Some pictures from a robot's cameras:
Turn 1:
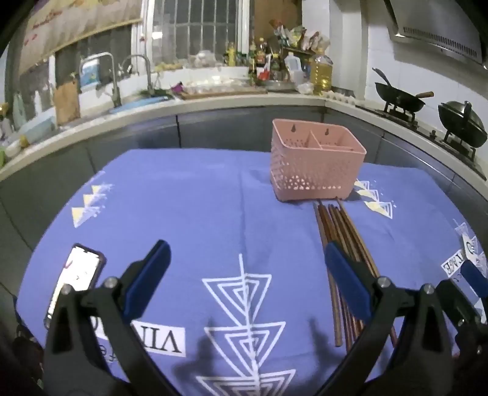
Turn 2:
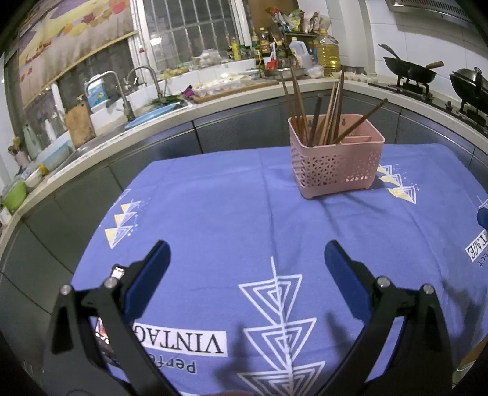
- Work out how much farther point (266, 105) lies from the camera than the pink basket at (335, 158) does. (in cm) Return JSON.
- {"value_cm": 45.8}
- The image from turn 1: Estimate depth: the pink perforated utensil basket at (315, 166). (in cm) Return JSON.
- {"value_cm": 28.7}
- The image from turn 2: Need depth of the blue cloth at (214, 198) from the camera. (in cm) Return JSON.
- {"value_cm": 36.7}
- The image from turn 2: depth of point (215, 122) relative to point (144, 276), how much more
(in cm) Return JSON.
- {"value_cm": 61.3}
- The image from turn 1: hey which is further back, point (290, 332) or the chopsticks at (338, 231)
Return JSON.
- {"value": "chopsticks at (338, 231)"}
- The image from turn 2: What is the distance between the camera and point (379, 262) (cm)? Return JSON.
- {"value_cm": 20.4}
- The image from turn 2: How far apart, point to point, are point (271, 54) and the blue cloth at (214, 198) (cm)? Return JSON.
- {"value_cm": 121.0}
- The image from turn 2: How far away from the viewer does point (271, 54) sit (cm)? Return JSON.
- {"value_cm": 104.8}
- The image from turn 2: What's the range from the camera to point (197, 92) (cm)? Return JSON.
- {"value_cm": 72.0}
